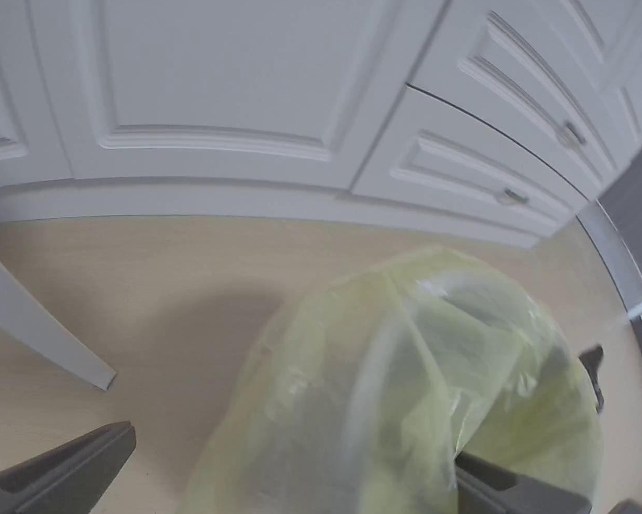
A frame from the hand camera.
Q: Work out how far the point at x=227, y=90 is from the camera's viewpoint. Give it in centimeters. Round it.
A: 26
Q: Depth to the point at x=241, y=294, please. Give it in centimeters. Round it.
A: 35
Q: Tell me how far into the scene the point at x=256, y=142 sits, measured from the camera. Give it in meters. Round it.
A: 0.33
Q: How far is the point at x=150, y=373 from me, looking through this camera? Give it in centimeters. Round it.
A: 25
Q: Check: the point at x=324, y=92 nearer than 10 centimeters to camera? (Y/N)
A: N.
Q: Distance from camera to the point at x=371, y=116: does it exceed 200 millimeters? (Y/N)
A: Y.
